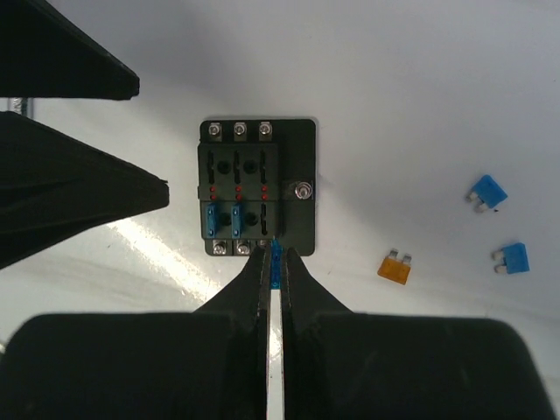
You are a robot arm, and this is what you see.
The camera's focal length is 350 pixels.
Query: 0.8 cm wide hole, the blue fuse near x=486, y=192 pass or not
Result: No.
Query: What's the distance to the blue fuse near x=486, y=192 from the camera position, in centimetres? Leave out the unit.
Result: 21.1
